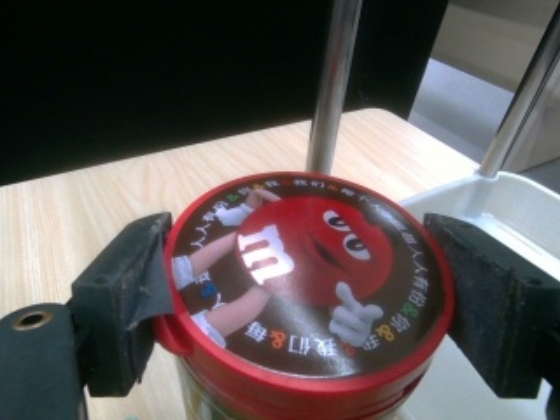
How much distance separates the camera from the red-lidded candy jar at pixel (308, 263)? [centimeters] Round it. 8 centimeters
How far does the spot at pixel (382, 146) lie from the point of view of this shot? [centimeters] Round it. 45 centimeters
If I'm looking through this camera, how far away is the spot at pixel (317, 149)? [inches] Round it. 7 inches
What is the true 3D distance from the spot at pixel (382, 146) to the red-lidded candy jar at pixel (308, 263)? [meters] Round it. 0.39 meters
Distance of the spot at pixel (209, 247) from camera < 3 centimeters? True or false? false
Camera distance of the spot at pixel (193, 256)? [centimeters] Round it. 8 centimeters
